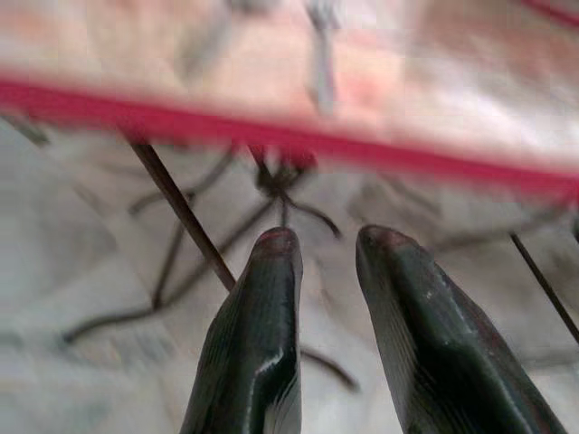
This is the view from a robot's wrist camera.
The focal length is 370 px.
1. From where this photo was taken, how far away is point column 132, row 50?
14.2 cm
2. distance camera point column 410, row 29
22.0 cm
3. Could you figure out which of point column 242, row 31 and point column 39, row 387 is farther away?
Point column 39, row 387
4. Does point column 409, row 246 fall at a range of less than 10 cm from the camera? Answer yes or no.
Yes
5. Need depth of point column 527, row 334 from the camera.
92.2 cm
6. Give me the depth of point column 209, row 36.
16.0 cm
